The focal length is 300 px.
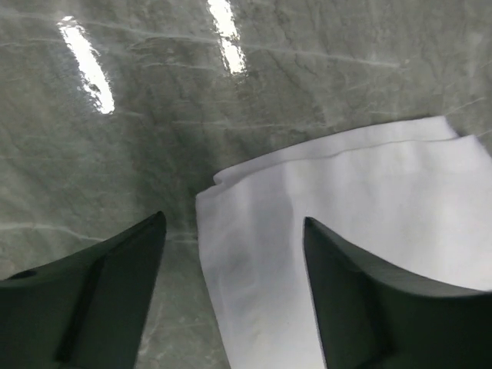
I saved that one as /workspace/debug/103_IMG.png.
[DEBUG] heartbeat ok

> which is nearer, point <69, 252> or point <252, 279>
Point <69, 252>
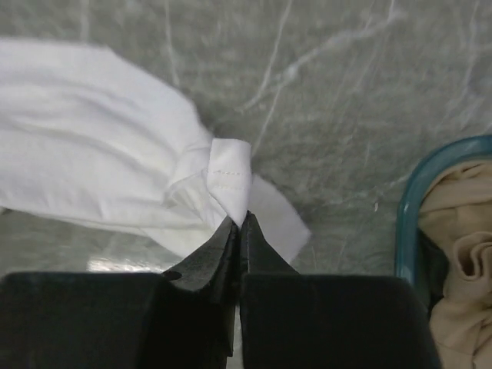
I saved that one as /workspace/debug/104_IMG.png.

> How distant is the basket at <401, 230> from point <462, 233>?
Approximately 4.6 cm
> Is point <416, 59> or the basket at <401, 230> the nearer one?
The basket at <401, 230>
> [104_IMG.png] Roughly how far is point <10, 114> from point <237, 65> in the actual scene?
Approximately 27.7 cm
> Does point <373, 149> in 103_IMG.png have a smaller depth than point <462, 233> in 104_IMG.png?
Yes
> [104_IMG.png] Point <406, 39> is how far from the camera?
Approximately 35.2 cm
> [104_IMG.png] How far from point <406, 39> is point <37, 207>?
Approximately 46.9 cm
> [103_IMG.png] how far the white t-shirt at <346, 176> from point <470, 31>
Approximately 9.7 cm
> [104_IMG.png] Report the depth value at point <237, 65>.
Approximately 36.3 cm
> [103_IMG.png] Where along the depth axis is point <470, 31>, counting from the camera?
Approximately 15.4 cm
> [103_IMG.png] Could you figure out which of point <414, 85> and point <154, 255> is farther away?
Point <414, 85>
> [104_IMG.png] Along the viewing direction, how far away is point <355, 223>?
Approximately 34.5 cm
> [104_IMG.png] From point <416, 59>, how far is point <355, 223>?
Approximately 20.4 cm
